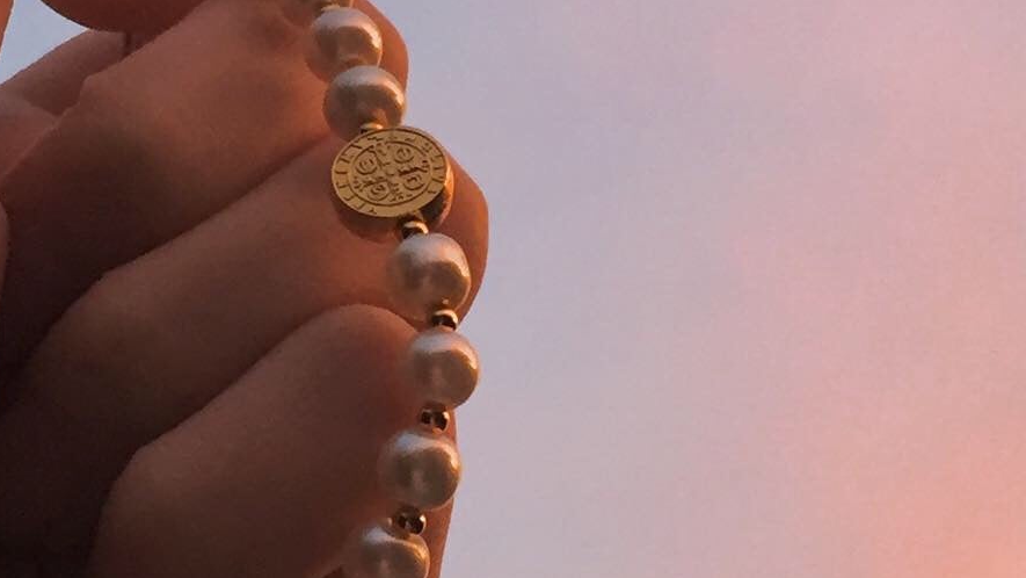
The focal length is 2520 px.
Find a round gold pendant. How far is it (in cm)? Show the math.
Position in the image: (392, 176)
Edge pixels: (330, 175), (450, 179)
Apparent size = √((450 − 330)² + (179 − 175)²) = 120 px
Physical size ≈ 1.1 cm
Depth = focal length × physical size / apparent size = 2520 × 1.1 / 120 = 23.1 cm
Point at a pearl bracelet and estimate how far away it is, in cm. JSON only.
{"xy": [421, 259], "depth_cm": 21.8}
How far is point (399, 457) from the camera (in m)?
0.208
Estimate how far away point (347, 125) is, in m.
0.230
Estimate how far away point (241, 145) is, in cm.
22.5
